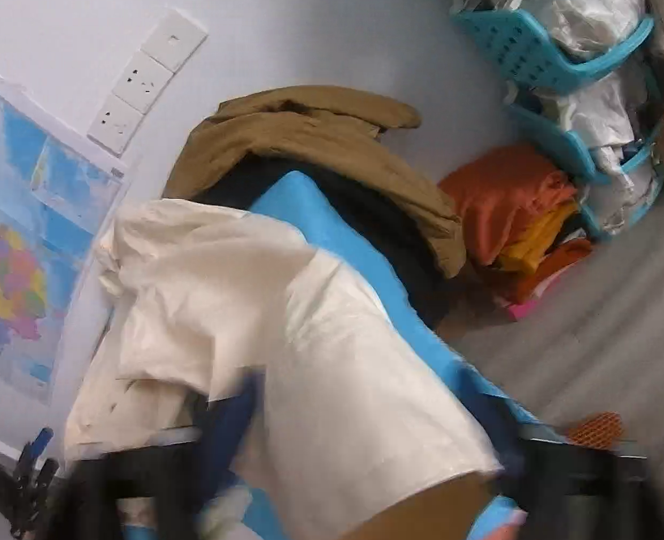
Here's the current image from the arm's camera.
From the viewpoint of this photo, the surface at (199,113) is 42.8 centimetres away.
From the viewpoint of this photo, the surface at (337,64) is 40.3 centimetres away.
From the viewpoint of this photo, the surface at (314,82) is 41.8 centimetres away.
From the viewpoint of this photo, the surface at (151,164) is 45.9 centimetres away.
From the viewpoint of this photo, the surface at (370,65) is 40.3 centimetres away.
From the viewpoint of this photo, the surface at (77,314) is 58.4 centimetres away.
